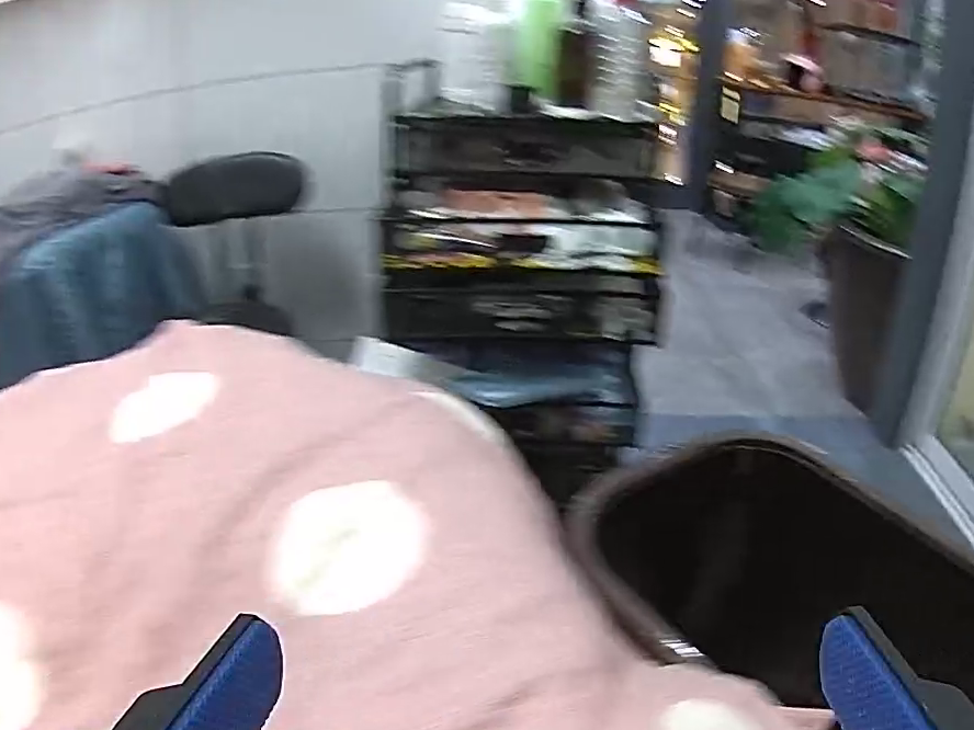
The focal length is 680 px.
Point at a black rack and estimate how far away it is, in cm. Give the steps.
Pixel: (473, 282)
Endpoints: (383, 277), (661, 289)
Apparent size = sqrt((661 - 383)^2 + (289 - 277)^2) = 278 px
Actual size ≈ 31.7 cm
Distance from the camera = focal length * actual size / apparent size = 680 * 31.7 / 278 = 77.5 cm
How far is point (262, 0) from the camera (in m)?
1.05
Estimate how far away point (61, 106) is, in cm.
109.7
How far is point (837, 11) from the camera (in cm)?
366.0
